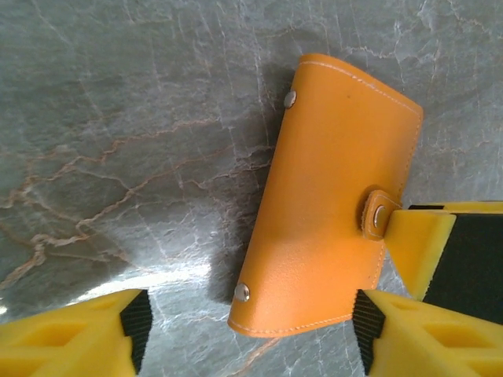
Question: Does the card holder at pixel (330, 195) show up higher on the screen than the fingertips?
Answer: Yes.

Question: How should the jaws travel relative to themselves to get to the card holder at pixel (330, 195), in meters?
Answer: 0.030 m to the right, 0.018 m up and 0.037 m forward.

